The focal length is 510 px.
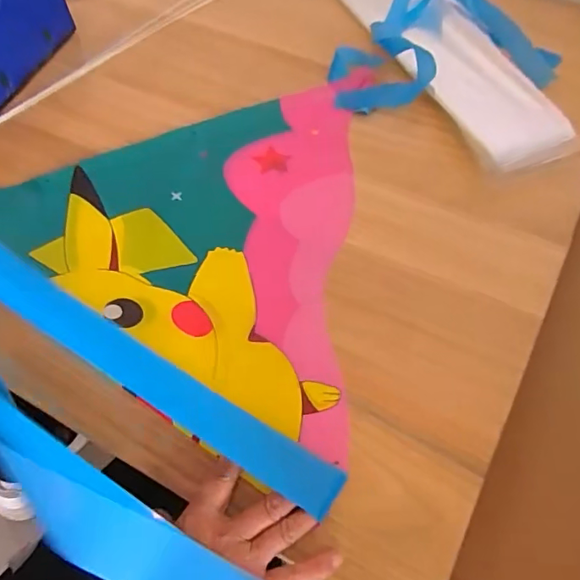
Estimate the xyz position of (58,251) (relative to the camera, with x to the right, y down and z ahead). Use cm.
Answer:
(-23.2, -3.7, 49.0)

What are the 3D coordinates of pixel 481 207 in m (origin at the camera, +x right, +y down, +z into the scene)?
(0.192, -0.081, 0.541)

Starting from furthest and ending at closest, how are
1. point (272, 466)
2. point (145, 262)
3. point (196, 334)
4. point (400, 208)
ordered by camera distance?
1. point (400, 208)
2. point (145, 262)
3. point (196, 334)
4. point (272, 466)

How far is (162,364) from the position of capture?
1.253ft

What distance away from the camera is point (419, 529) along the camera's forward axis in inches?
14.44

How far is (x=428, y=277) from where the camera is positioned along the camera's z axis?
50.4cm

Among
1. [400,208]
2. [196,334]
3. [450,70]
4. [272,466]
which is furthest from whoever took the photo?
[450,70]

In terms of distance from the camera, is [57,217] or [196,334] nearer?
[196,334]

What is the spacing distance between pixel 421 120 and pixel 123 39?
406 mm

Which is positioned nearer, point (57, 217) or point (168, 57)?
point (57, 217)

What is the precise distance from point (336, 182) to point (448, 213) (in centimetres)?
11.9

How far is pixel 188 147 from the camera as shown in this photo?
56.8 cm

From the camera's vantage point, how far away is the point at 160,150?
1.861 feet

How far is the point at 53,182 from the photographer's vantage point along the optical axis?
1.780ft

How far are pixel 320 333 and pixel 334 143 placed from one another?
23.7cm

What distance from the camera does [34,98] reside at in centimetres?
62.1

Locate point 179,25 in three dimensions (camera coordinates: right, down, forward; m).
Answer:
(-0.153, -0.357, 0.711)

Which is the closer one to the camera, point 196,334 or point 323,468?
point 323,468

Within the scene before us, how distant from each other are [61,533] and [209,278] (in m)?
0.261

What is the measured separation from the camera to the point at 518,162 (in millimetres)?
562

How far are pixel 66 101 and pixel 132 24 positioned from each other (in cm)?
16.1

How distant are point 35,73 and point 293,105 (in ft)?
1.084

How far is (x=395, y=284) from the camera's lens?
499 mm
